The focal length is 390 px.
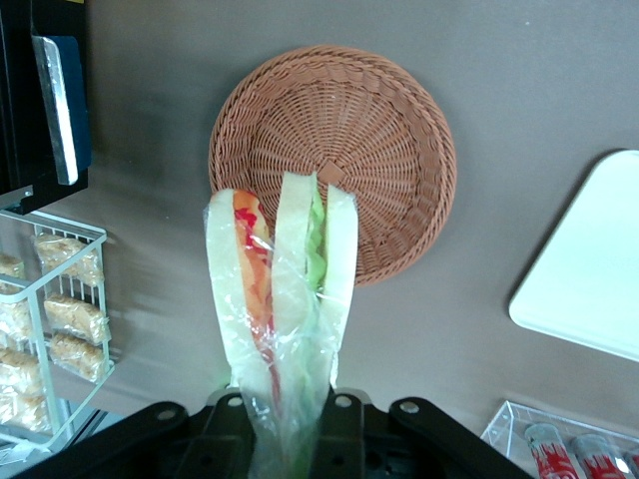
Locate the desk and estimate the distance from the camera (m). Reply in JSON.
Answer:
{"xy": [519, 80], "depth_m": 0.422}

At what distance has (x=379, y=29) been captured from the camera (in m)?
0.42

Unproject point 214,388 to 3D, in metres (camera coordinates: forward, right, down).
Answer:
(0.742, -0.208, 0.277)

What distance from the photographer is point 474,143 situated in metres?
0.46

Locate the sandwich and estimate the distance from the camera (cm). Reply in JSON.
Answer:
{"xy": [284, 298], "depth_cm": 13.3}

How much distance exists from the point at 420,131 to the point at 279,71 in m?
0.17

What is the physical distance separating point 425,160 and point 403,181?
3.9 cm

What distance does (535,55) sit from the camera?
40.9 centimetres

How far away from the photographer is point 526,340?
1.897ft

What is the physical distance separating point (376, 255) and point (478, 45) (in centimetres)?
26.8

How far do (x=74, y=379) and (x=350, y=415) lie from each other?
891mm

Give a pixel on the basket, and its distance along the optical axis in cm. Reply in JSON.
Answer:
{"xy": [333, 159], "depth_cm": 47.9}

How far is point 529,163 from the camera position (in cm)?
46.0

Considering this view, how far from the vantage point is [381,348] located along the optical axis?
24.84 inches

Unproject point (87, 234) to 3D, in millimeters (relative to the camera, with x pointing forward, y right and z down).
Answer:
(598, -365, -17)

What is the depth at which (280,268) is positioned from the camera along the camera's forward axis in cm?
13.7

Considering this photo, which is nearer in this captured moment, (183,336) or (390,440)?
(390,440)

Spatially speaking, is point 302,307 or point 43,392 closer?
point 302,307

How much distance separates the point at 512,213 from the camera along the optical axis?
49.2 cm

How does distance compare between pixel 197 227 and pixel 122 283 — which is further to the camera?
pixel 122 283
